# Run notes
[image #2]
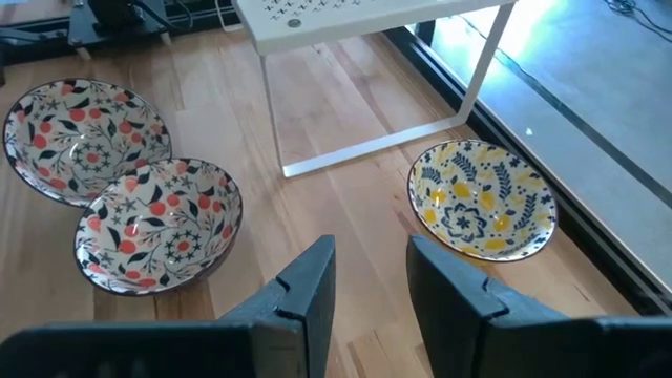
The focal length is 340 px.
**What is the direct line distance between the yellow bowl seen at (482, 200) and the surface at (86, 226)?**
approx. 33.3 cm

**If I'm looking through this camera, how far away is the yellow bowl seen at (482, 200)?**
approx. 32.3 cm

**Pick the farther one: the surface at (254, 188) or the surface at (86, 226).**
the surface at (254, 188)

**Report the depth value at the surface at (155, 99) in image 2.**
approx. 42.0 cm

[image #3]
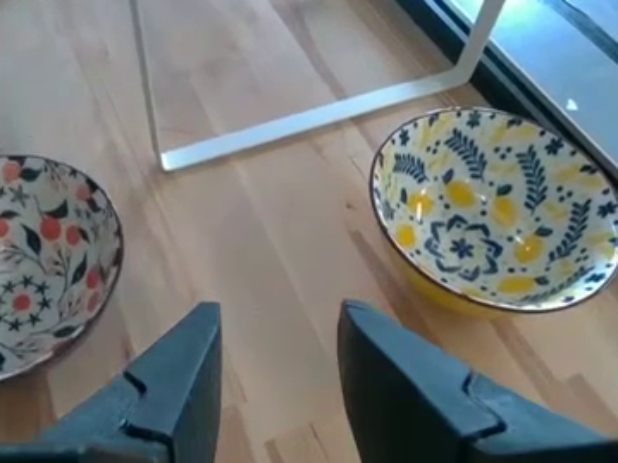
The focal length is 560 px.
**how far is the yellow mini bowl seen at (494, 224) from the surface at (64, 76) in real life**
approx. 29.9 cm

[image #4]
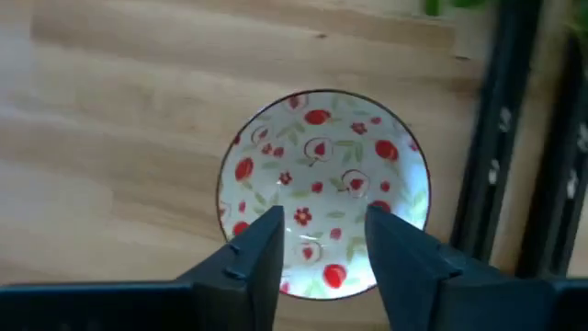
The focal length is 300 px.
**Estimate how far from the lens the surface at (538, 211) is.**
approx. 21.2 cm

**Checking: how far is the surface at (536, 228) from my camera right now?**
approx. 21.2 cm

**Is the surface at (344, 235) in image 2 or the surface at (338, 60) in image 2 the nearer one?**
the surface at (344, 235) in image 2

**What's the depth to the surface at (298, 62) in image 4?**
approx. 21.9 cm

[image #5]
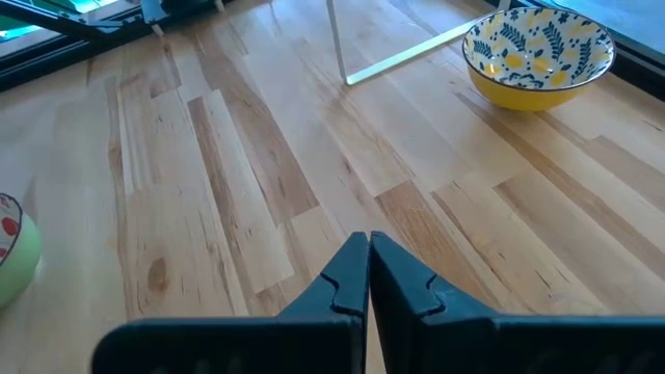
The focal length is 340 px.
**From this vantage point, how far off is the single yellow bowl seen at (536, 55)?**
approx. 33.5 cm

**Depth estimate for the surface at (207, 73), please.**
approx. 45.5 cm

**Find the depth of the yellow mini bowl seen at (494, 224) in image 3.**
approx. 32.8 cm

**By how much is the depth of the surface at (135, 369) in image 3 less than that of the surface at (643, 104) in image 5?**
23.3 cm

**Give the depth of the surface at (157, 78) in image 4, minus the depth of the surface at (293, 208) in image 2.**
-11.1 cm

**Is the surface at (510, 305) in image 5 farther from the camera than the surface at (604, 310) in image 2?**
no

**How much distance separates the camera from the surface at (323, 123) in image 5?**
approx. 36.3 cm

